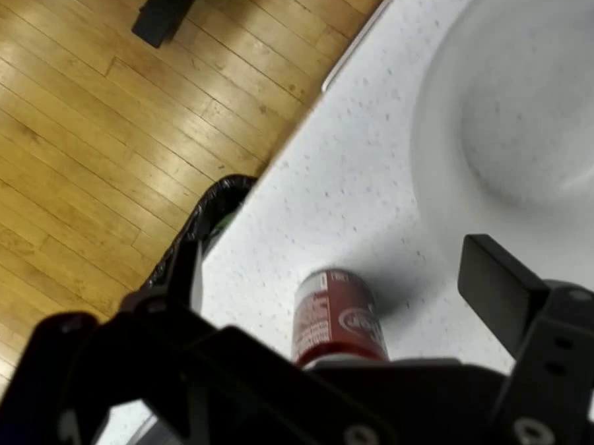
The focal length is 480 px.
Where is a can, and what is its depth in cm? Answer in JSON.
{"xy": [337, 333], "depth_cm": 26.6}
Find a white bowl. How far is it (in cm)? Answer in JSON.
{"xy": [536, 122], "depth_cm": 29.9}
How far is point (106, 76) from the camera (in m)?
1.182
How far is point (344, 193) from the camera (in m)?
0.326
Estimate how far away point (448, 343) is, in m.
0.346
